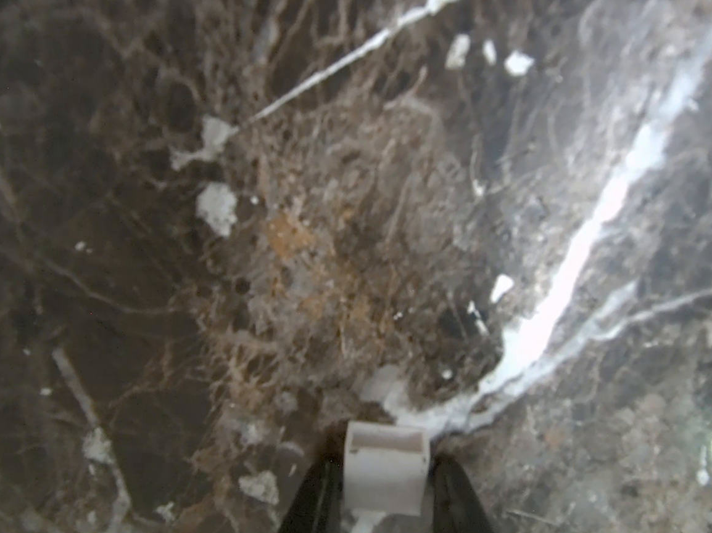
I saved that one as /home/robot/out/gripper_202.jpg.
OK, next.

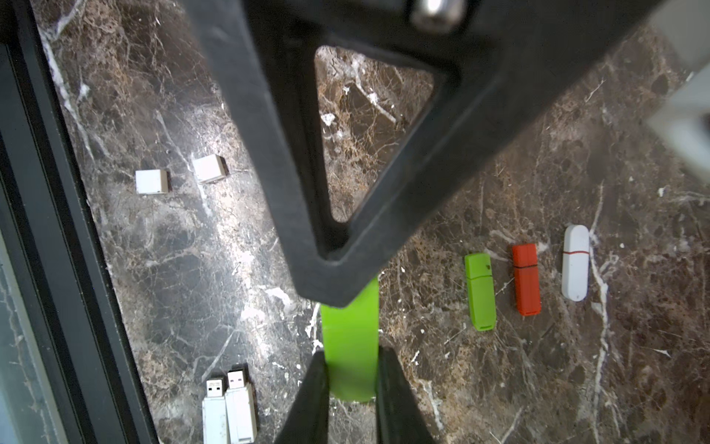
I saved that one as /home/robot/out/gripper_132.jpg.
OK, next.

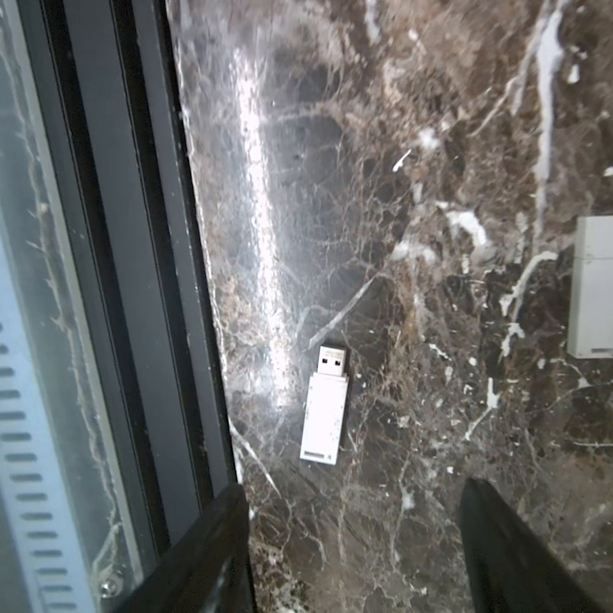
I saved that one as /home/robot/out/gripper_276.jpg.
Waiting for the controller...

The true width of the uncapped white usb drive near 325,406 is 18 mm.
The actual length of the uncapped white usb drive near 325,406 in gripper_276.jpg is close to 56 mm.
